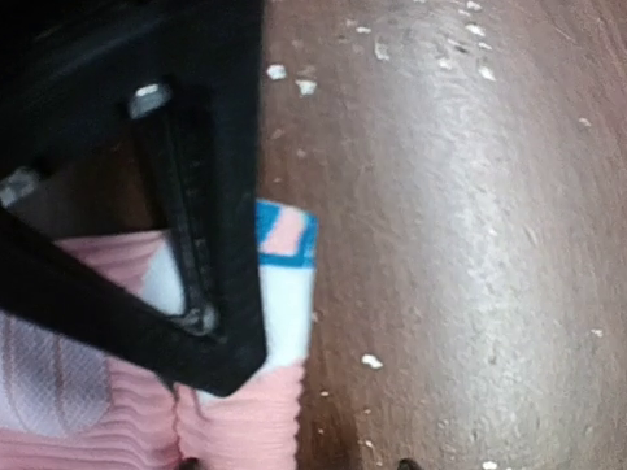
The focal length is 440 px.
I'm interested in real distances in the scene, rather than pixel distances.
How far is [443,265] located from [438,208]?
1.5 cm

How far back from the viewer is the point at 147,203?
113mm

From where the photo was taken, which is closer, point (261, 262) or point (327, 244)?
point (261, 262)

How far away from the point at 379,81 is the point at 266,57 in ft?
0.11

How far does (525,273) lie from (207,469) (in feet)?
0.32

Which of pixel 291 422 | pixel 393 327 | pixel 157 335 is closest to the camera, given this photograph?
pixel 157 335

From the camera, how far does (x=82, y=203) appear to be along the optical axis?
4.45 inches

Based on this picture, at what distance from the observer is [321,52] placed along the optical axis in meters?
0.12

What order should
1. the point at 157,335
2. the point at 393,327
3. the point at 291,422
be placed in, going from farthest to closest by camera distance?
the point at 393,327
the point at 291,422
the point at 157,335

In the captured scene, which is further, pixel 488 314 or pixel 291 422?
pixel 488 314

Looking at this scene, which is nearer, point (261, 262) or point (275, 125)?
point (261, 262)

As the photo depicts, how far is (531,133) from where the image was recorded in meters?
0.12

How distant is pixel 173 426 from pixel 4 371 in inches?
1.95

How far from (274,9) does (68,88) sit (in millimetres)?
92

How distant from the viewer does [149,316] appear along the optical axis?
0.07 metres

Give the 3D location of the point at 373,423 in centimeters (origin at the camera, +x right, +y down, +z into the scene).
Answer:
(1.7, 5.1, 11.0)

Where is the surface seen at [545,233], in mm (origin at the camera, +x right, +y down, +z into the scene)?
(67, -1, 114)

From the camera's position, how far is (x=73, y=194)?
11.3 cm

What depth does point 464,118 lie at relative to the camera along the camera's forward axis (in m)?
0.12

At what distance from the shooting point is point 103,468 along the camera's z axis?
9.9cm

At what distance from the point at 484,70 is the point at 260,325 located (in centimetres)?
9.6

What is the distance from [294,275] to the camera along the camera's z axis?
92 millimetres

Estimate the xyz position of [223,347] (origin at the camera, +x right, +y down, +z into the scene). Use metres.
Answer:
(-0.017, 0.022, 0.082)
